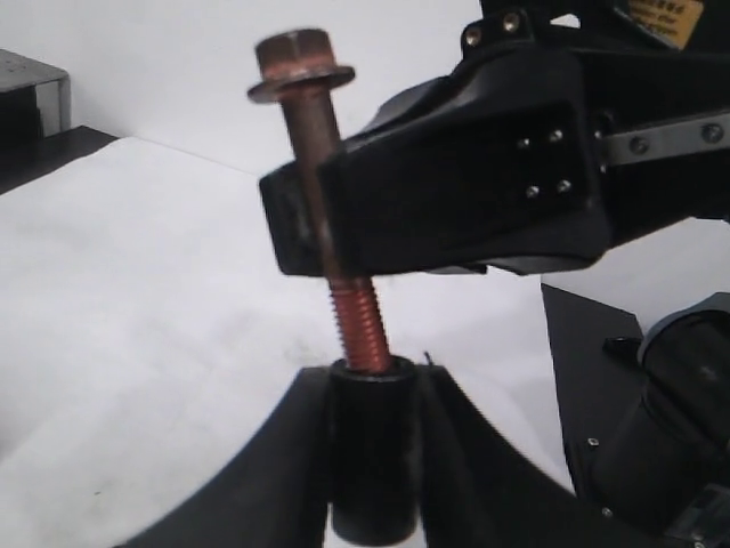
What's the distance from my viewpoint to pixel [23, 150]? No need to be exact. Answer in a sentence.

Relative to the camera, pixel [23, 150] sits at a depth of 66 cm.

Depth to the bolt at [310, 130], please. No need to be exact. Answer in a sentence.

The bolt at [310, 130] lies at roughly 10 cm from the camera.

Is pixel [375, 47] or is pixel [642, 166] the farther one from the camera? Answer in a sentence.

Comparing pixel [642, 166] and pixel [375, 47], the more distant object is pixel [375, 47].

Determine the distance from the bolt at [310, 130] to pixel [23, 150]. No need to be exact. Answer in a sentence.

The real-world distance between the bolt at [310, 130] and pixel [23, 150] is approximately 68 cm.

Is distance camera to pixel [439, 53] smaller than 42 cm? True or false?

False.

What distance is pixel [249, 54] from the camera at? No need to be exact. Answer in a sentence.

The depth of pixel [249, 54] is 64 cm.

